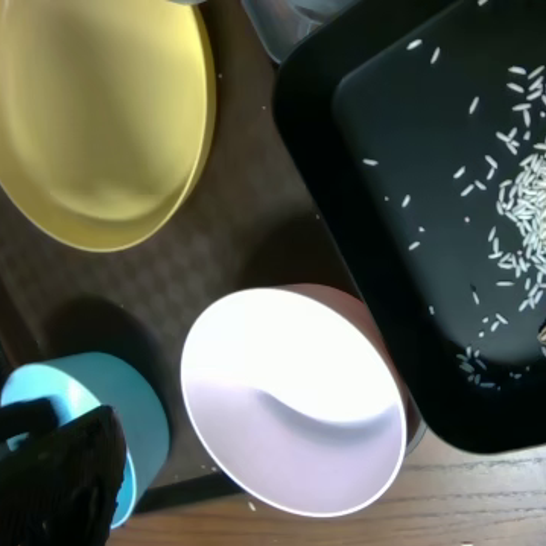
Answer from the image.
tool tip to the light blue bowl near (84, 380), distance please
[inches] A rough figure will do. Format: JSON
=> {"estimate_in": 10}
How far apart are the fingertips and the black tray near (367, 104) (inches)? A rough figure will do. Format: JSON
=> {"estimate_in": 7}
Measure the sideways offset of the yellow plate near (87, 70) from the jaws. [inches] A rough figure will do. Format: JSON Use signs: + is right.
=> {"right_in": -6}
